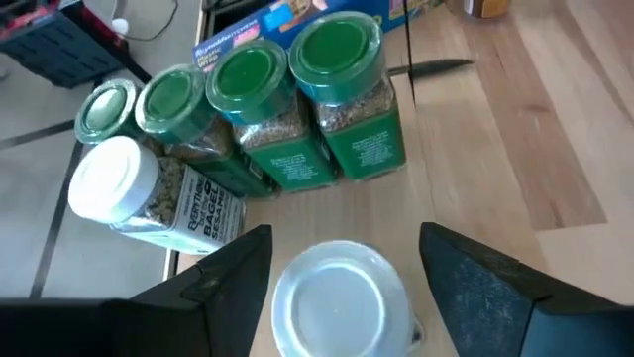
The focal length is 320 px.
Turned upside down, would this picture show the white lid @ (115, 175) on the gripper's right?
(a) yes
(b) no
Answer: a
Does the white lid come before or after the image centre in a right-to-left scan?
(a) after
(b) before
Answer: a
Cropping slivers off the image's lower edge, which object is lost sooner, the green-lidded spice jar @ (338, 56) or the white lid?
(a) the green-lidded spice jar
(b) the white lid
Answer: b
